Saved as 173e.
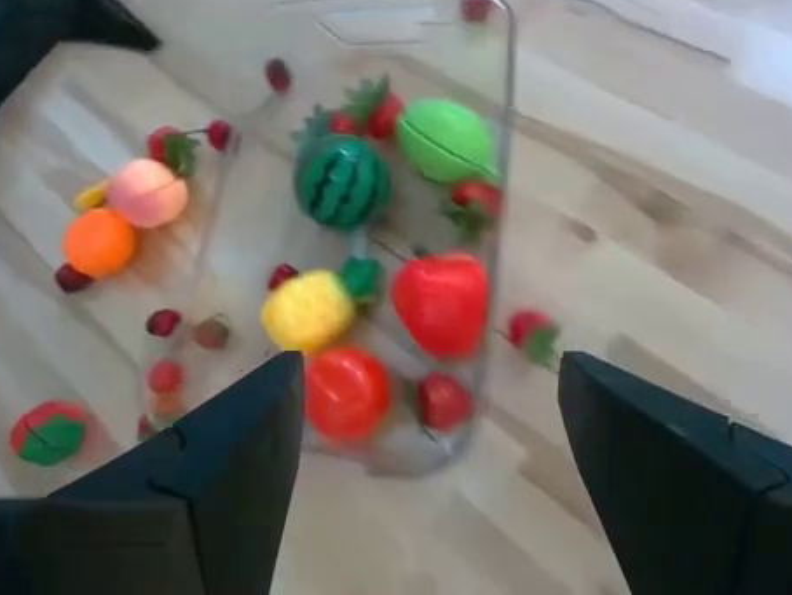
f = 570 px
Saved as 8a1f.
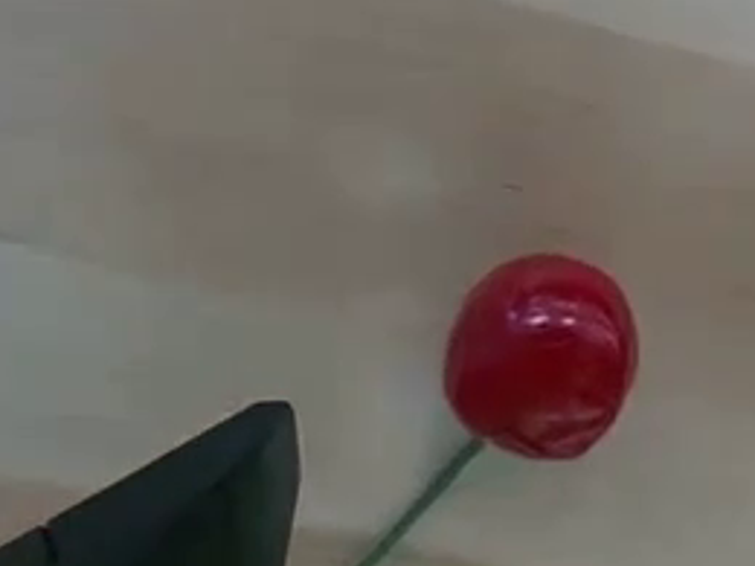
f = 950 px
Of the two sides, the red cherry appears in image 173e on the left.
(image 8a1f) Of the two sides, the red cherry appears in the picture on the right.
